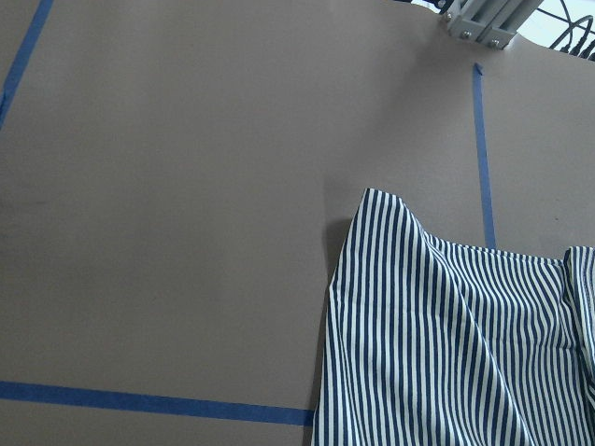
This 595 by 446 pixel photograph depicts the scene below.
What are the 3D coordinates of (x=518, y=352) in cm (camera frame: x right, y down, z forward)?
(17.2, 10.1, 33.7)

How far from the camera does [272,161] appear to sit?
352 millimetres

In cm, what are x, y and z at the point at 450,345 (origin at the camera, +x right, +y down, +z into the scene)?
(11.4, 9.1, 32.3)

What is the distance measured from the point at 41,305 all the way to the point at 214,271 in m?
0.110

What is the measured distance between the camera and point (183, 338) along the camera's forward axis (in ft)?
0.941

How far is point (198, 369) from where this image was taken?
0.282 metres

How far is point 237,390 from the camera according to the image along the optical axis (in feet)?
0.928

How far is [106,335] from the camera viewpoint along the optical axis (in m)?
0.277

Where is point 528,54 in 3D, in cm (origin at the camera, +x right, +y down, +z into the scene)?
(25.1, -18.4, 47.3)

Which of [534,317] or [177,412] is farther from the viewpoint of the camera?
[534,317]

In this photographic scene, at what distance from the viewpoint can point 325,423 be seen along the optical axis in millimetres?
285

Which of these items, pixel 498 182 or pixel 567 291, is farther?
pixel 498 182

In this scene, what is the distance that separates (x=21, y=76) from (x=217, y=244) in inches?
7.76

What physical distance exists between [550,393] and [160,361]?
289 mm

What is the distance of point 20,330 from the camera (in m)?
0.267

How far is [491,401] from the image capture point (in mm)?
310

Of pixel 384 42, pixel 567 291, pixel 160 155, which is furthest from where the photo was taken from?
pixel 384 42

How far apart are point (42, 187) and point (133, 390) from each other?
153mm

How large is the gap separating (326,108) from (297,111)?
27mm

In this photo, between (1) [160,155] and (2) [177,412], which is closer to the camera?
(2) [177,412]

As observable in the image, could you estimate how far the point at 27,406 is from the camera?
0.832ft

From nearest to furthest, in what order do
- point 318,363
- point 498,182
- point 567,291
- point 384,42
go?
point 318,363
point 567,291
point 498,182
point 384,42

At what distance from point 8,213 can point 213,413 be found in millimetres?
190
